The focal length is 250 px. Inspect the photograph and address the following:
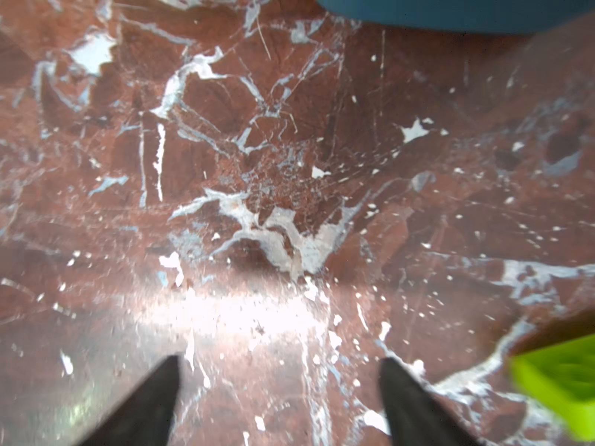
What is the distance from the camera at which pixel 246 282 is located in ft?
0.442

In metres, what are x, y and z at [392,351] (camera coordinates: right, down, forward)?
(0.053, 0.068, 0.147)

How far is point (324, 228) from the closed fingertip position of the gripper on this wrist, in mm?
67

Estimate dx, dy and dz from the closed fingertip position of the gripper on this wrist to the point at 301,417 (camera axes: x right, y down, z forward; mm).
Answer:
(11, 58, 57)

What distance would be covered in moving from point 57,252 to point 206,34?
0.131 meters

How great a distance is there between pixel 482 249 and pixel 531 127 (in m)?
0.060

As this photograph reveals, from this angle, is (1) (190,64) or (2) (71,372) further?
(2) (71,372)

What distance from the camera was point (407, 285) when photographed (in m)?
0.142

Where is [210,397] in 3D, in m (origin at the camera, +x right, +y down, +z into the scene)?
(-0.052, 0.097, 0.144)

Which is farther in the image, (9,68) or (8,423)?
(8,423)

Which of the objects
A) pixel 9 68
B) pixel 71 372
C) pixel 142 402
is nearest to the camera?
pixel 142 402

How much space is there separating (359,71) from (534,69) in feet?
0.269

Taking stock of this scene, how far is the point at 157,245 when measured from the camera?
5.03 inches

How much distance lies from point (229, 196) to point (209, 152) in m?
0.023

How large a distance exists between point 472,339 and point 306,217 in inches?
4.52

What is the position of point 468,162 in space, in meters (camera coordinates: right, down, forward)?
(0.084, -0.028, 0.133)

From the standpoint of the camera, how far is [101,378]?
138 millimetres

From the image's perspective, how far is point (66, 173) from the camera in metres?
0.118

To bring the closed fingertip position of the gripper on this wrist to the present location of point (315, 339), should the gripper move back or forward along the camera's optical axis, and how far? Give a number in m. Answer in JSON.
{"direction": "forward", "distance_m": 0.049}

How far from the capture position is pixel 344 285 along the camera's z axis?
139mm

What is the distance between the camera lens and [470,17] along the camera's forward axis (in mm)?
113

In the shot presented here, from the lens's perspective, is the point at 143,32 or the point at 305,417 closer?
the point at 143,32

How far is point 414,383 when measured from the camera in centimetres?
7.9

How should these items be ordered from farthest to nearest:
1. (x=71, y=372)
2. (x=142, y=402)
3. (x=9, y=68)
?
(x=71, y=372) > (x=9, y=68) > (x=142, y=402)

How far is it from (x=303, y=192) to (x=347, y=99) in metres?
0.046

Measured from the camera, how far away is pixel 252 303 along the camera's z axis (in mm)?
137

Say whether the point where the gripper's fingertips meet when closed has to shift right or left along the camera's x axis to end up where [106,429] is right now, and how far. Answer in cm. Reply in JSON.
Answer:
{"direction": "left", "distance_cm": 3.8}
